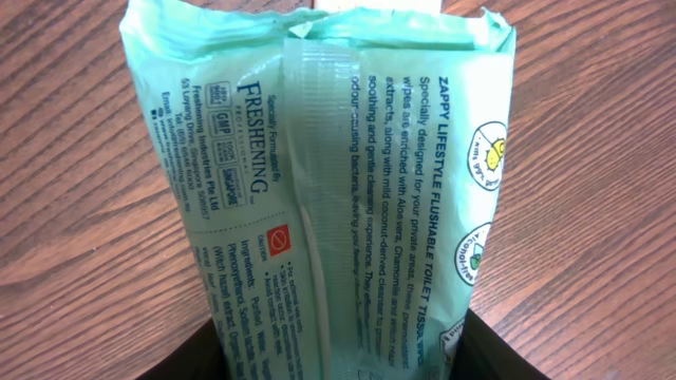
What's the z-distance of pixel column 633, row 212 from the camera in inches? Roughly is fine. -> 8 inches
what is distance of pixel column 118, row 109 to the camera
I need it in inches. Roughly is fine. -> 6 inches
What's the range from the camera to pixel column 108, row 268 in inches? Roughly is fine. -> 7 inches
